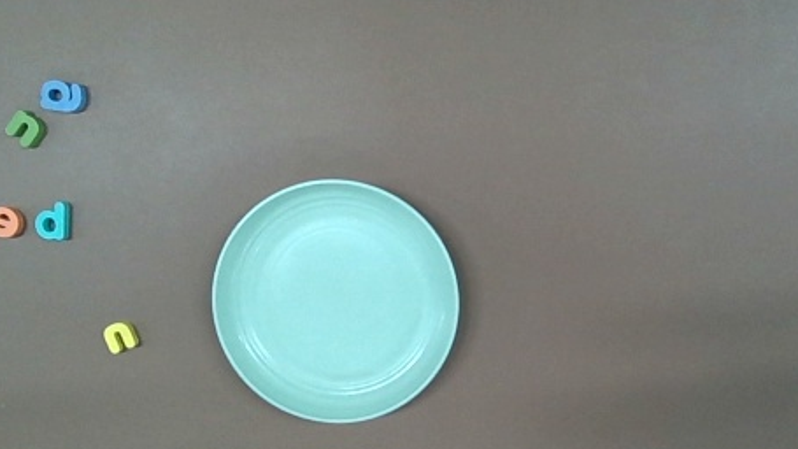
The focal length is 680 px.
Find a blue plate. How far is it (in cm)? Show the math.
Location: (335, 288)
Edges: (213, 301), (458, 301)
Apparent span = 458 - 213 = 245 px
Real span ≈ 19.8 cm
Depth = focal length · real span / apparent span = 680 · 19.8 / 245 = 55.0 cm
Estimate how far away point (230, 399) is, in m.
0.585
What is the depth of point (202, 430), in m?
0.590
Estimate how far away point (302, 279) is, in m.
0.563
